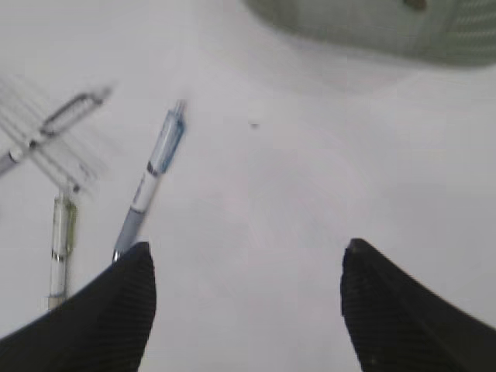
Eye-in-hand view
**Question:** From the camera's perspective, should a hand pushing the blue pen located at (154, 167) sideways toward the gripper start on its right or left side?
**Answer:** left

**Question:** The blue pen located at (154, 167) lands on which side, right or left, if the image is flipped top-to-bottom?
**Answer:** left

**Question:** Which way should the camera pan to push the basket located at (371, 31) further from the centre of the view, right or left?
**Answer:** left

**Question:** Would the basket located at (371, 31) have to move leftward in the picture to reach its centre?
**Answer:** yes

